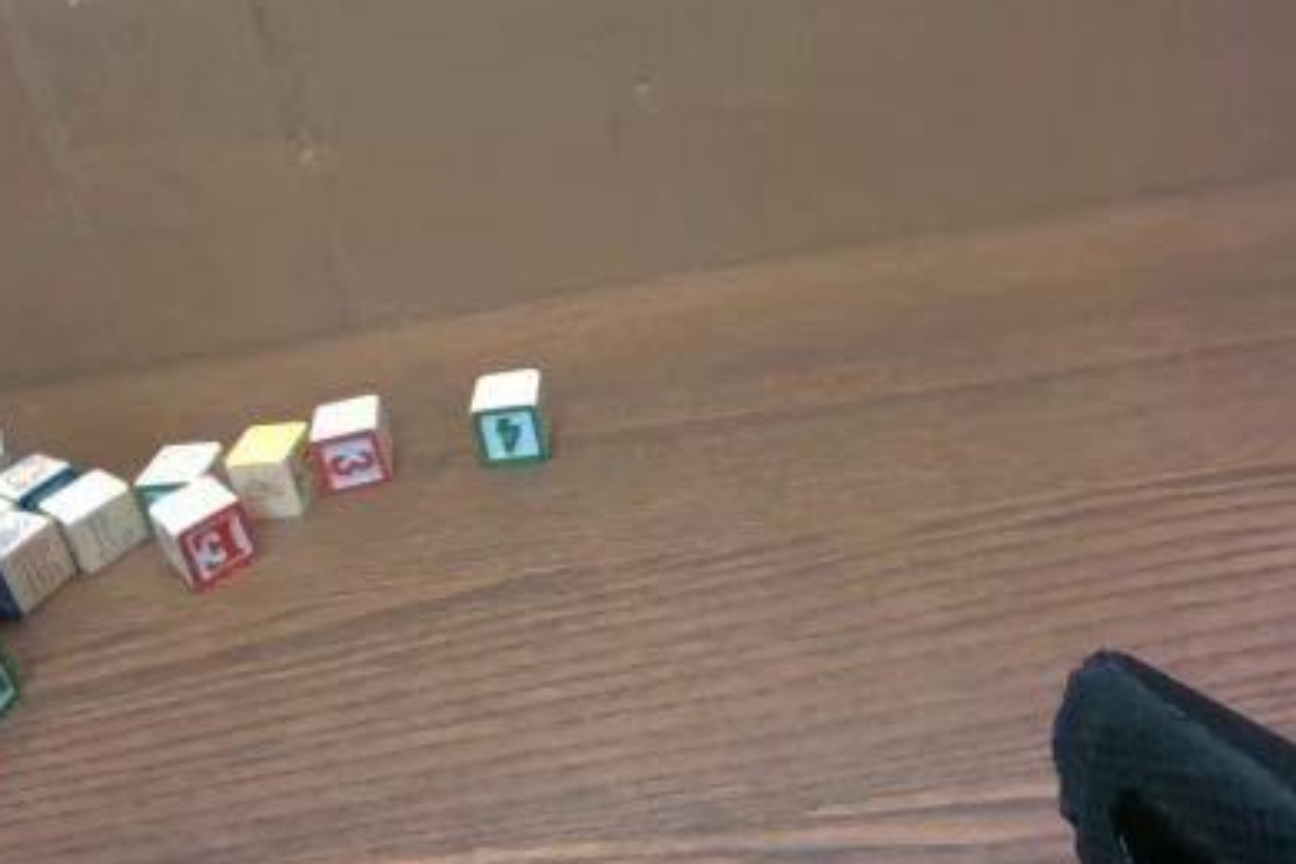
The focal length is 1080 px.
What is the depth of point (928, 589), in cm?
36.1
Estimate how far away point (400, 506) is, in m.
0.471
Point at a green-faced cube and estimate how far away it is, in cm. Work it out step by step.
Pixel: (510, 430)
Opposite edges: (503, 372), (514, 464)
Size in the image = √((514 − 503)² + (464 − 372)²) = 93 px
True size ≈ 4.1 cm
Distance = focal length × true size / size in the image = 1080 × 4.1 / 93 = 47.6 cm
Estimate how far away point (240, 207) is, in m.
0.624
